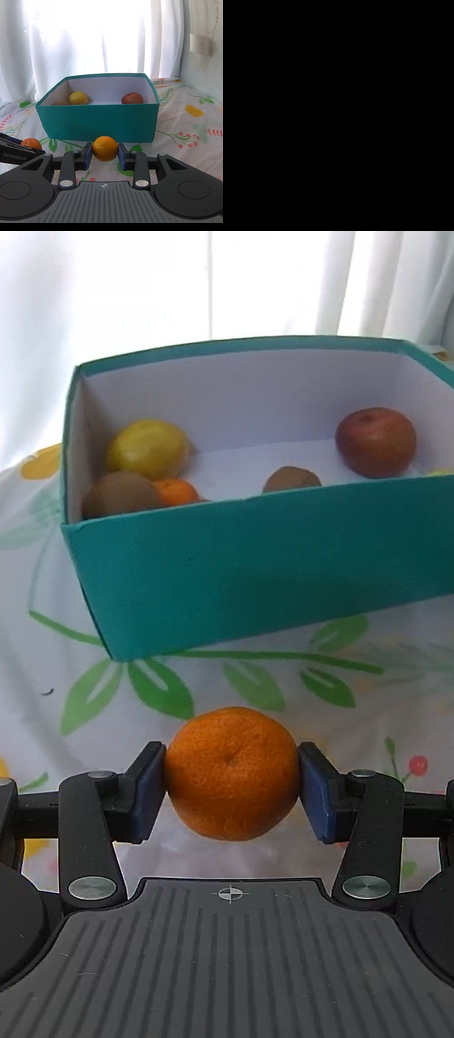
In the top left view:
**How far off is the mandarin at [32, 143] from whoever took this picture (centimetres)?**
About 18 cm.

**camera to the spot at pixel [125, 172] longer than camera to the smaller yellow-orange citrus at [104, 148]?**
Yes.

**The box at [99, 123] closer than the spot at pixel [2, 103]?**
Yes.

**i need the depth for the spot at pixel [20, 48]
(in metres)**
About 0.37 m.

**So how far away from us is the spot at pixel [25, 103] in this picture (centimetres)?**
About 49 cm.

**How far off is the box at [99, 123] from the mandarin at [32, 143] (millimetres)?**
About 143 mm.

